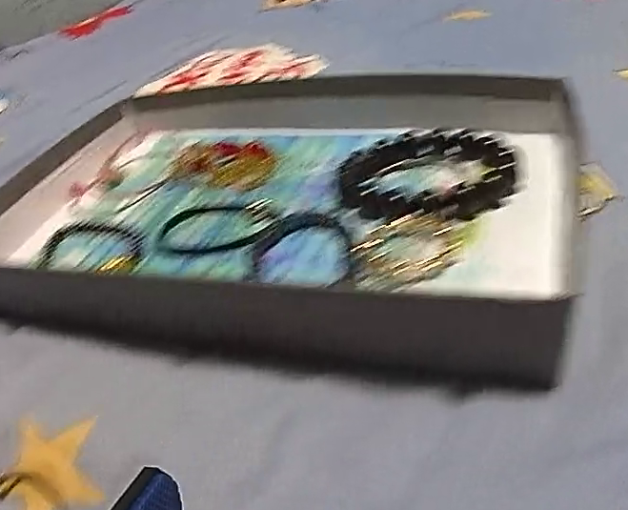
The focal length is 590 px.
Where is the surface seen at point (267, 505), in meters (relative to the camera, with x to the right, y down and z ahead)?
(-0.015, 0.069, 0.153)

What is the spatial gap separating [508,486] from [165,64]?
20.49 inches

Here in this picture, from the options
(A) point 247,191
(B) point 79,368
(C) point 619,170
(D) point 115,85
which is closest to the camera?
(B) point 79,368

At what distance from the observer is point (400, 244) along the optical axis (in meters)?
0.241

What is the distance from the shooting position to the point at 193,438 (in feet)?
0.583

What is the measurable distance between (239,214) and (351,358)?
12.7cm

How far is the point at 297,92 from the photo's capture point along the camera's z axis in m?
0.349

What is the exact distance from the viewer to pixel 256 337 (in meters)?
0.194

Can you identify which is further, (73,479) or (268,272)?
(268,272)

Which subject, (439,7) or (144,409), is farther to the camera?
(439,7)

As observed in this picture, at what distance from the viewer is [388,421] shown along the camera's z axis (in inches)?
6.57

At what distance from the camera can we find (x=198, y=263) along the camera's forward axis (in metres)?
0.260

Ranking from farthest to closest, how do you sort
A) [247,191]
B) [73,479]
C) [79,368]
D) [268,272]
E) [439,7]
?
[439,7] > [247,191] > [268,272] > [79,368] > [73,479]

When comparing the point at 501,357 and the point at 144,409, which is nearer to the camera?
the point at 501,357

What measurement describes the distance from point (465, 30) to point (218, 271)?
0.384 meters

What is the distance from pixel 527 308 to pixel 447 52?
36.3 centimetres

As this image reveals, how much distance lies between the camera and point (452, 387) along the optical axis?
17.2 centimetres

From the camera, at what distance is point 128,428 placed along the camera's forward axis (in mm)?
185

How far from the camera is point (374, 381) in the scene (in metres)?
0.181

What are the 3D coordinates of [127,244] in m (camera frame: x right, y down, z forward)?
(-0.094, -0.007, 0.285)

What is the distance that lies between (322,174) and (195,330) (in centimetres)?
13.3

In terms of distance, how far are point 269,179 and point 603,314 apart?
0.190m

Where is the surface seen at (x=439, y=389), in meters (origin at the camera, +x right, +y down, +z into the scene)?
(0.038, 0.041, 0.173)
